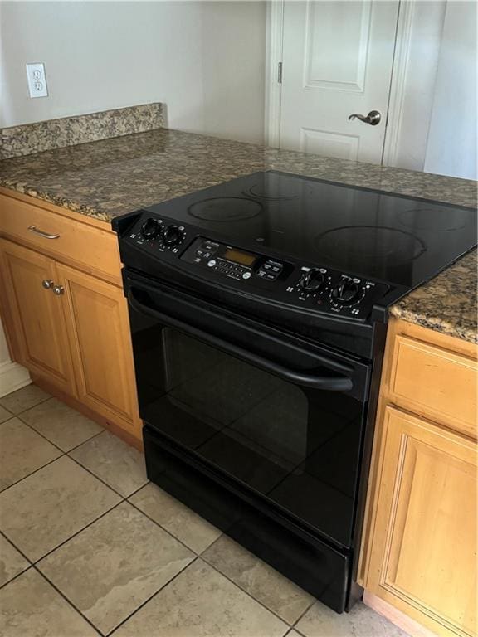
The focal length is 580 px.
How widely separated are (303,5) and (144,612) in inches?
98.8

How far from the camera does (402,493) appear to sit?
1.21 m

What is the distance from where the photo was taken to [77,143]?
221cm

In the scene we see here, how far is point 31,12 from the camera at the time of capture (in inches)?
75.5

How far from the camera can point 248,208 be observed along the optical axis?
1545 mm

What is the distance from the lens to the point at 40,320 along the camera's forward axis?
2.00 metres

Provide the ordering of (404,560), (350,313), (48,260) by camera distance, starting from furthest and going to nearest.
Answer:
(48,260) → (404,560) → (350,313)

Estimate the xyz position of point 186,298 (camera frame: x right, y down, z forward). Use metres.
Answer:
(-0.12, -0.05, 1.37)

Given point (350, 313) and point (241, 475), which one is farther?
point (241, 475)

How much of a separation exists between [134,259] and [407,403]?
760 mm

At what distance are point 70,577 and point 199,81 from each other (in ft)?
6.63

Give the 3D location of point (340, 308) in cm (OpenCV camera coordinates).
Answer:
(19, -2, 109)

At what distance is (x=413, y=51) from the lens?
240cm

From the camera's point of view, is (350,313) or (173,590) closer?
(350,313)

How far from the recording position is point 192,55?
97.3 inches

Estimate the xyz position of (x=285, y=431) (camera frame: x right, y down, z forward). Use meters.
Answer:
(0.11, 0.26, 1.34)

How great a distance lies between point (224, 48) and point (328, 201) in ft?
4.61

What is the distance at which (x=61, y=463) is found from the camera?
1.96 meters

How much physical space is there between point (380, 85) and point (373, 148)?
27cm

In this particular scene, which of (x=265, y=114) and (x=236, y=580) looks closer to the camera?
(x=236, y=580)

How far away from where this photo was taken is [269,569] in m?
1.59

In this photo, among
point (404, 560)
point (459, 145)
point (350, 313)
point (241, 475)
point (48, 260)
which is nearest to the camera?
point (350, 313)

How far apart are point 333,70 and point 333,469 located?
204 cm
